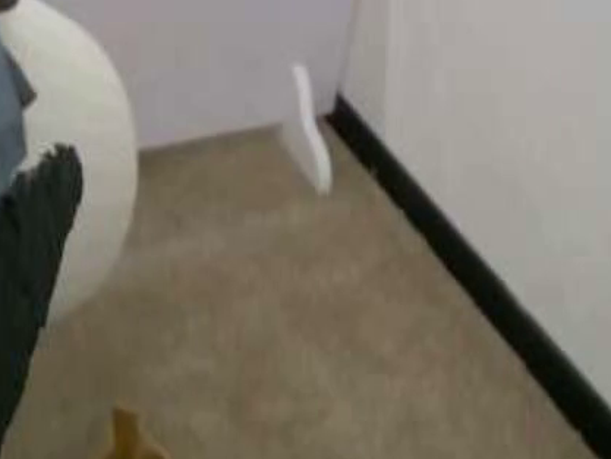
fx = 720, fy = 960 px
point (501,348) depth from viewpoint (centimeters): 97.9
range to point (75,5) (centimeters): 90.9
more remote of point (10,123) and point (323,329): point (323,329)
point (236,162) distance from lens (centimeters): 113.2
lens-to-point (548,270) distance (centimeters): 90.6
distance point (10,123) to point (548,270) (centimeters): 70.3
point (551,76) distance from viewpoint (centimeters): 84.9
